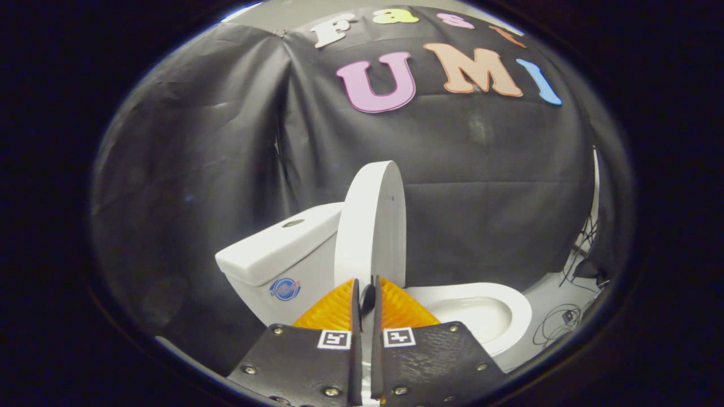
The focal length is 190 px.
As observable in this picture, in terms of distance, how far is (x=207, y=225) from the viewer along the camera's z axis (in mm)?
381

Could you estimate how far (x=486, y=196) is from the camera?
23.21 inches

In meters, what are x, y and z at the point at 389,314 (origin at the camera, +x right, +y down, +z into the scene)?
(0.013, 0.068, 0.091)

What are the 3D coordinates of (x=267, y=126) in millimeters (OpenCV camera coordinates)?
(-369, -358, 545)

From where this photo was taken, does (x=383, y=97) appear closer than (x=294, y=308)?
No

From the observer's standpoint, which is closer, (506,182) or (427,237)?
(506,182)

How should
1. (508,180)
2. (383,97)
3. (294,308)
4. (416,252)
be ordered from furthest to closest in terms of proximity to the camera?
(416,252) > (383,97) > (508,180) > (294,308)

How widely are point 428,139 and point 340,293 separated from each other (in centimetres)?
65.7

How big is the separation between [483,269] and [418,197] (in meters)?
0.477

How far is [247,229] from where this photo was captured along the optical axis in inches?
18.81

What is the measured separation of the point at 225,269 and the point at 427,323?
26.3 centimetres

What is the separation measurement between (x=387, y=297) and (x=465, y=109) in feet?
2.373

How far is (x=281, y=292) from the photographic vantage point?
209 millimetres

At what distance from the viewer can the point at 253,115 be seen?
48.1cm

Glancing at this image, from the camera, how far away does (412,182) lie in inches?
26.63

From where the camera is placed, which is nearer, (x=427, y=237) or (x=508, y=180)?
(x=508, y=180)

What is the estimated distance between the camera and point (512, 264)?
1.977 ft

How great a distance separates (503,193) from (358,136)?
0.622 m

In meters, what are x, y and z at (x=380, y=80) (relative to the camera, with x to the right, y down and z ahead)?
(0.055, -0.607, 0.572)

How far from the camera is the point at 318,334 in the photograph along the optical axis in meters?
0.065

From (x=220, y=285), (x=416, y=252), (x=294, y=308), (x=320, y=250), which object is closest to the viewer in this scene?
(x=294, y=308)

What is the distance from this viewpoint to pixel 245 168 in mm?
476

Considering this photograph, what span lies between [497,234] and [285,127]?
0.991m
